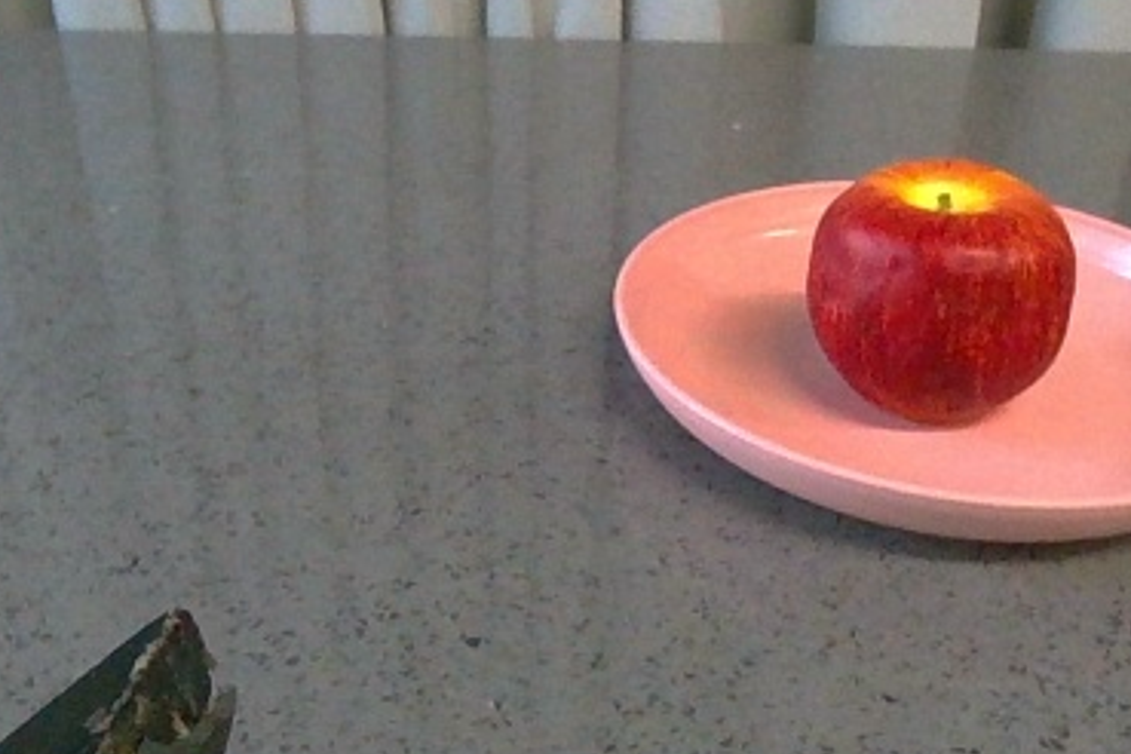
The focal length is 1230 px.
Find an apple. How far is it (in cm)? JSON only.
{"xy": [942, 258], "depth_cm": 30.8}
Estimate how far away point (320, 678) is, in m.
0.26
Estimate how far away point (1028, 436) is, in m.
0.34
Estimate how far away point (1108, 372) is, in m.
0.37
